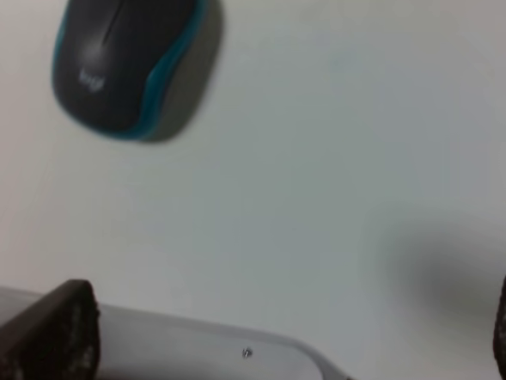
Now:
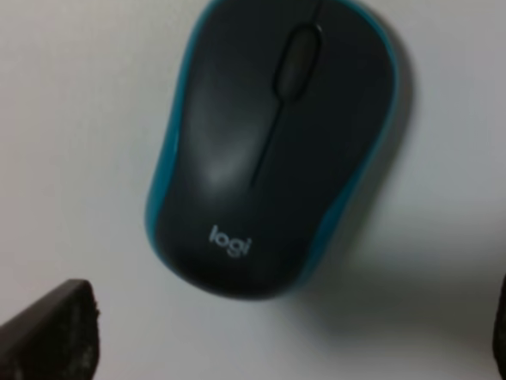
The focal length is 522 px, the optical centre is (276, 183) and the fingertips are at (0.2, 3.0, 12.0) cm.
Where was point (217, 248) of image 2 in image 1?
[84, 85]
